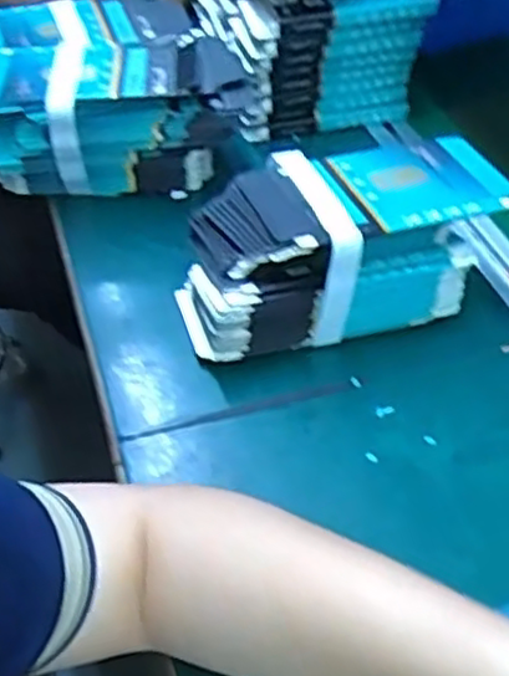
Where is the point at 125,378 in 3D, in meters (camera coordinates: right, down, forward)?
(-0.087, 0.027, 0.535)

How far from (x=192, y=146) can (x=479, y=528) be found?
38.5cm

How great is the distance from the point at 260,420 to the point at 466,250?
0.19 metres

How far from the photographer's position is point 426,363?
1.786 feet

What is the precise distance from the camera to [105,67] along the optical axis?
65.7 centimetres

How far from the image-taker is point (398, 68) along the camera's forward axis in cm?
74.6

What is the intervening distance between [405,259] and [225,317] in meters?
0.13

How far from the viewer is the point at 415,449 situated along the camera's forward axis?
491 millimetres

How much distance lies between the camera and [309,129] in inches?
30.14

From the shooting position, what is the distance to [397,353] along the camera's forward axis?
0.55 metres

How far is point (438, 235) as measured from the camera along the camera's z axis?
563 millimetres

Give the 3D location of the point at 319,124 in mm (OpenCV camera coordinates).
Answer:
(59, -194, 763)

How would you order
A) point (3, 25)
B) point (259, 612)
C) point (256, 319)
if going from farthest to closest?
point (3, 25) → point (256, 319) → point (259, 612)

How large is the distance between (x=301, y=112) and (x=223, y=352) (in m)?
0.31

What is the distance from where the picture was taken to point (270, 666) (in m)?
0.33

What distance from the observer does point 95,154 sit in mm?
654

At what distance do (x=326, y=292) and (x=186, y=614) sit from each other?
9.78 inches

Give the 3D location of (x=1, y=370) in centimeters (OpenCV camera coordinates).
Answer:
(-47.4, 6.3, 149.9)

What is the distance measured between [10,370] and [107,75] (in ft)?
3.15

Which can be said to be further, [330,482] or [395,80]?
[395,80]

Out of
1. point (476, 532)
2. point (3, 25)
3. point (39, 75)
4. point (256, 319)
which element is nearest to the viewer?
point (476, 532)

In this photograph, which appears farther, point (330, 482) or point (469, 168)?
point (469, 168)

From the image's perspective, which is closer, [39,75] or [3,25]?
[39,75]
